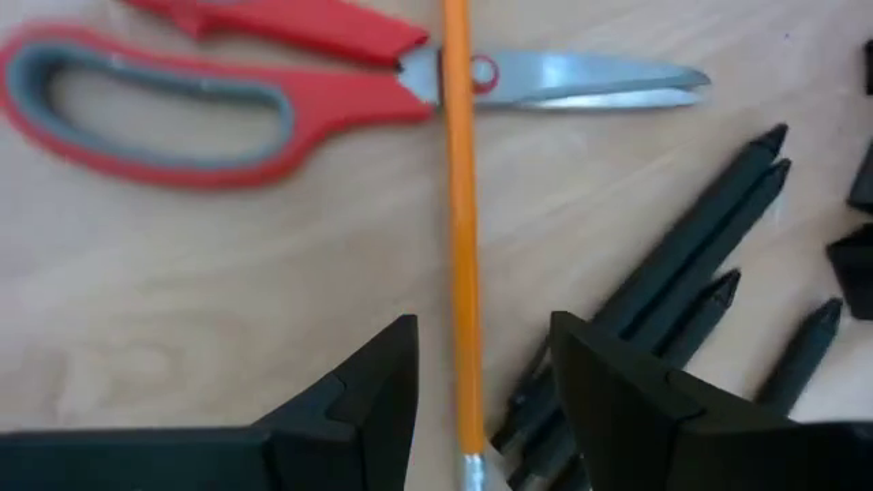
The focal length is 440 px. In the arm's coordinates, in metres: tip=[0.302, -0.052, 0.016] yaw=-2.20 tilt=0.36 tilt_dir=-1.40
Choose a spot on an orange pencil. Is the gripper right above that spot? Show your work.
Orange pencil: at (461, 244)
Where the gripper would land: (458, 309)
Error right in the picture ≈ 0.001 m
Error up in the picture ≈ 0.019 m
Picture right, in the arm's axes = (cos(yaw), sin(yaw)) = (cos(-2.20), sin(-2.20)) = (-0.589, -0.808)
Picture up, in the arm's axes = (-sin(yaw), cos(yaw)) = (0.808, -0.589)
Move = error right · picture right + error up · picture up = 0.001 · (-0.589, -0.808) + 0.019 · (0.808, -0.589) = (0.015, -0.012) m
New position = tip + move = (0.302, -0.052) + (0.015, -0.012) = (0.317, -0.064) m
Length of the move = √(0.015² + (-0.012)²) = 0.019 m
Lined up (within 0.02 m)? 0.019 < 0.02, so yes
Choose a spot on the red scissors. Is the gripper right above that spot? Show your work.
Red scissors: at (259, 86)
Where the gripper would land: (458, 309)
Error right in the picture ≈ -0.053 m
Error up in the picture ≈ 0.061 m
Picture right, in the arm's axes = (cos(yaw), sin(yaw)) = (cos(-2.20), sin(-2.20)) = (-0.589, -0.808)
Picture up, in the arm's axes = (-sin(yaw), cos(yaw)) = (0.808, -0.589)
Move = error right · picture right + error up · picture up = -0.053 · (-0.589, -0.808) + 0.061 · (0.808, -0.589) = (0.081, 0.007) m
New position = tip + move = (0.302, -0.052) + (0.081, 0.007) = (0.383, -0.045) m
Length of the move = √(0.081² + 0.007²) = 0.081 m
Lined up (within 0.02 m)? 0.081 ≥ 0.02, so no
